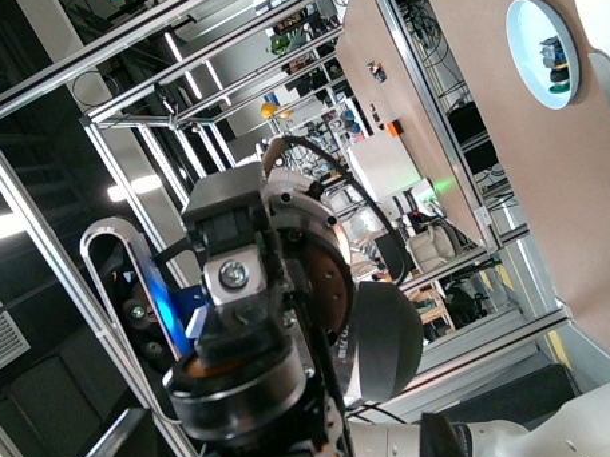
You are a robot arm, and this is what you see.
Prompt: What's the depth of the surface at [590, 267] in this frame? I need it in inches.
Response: Approx. 42.0 inches

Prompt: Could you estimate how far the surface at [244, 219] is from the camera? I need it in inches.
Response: Approx. 6.4 inches

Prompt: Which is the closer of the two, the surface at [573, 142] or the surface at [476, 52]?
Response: The surface at [573, 142]

